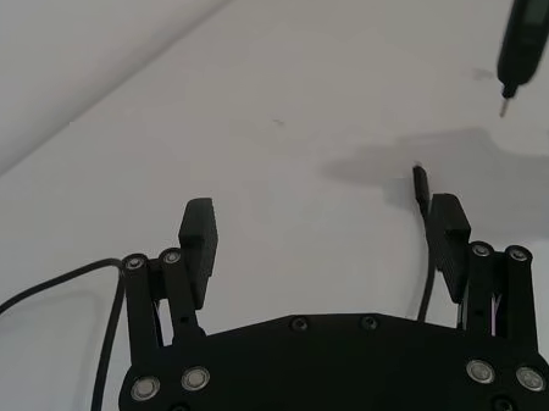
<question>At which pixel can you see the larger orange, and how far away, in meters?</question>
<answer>This image doesn't seem to have a larger orange in it.</answer>
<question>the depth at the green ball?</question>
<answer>I can't tell, because I don't see any green ball.</answer>
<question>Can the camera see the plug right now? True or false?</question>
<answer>true</answer>
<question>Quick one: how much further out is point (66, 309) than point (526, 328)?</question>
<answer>approx. 0.258 m</answer>
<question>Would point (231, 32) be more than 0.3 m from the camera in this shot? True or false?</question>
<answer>true</answer>
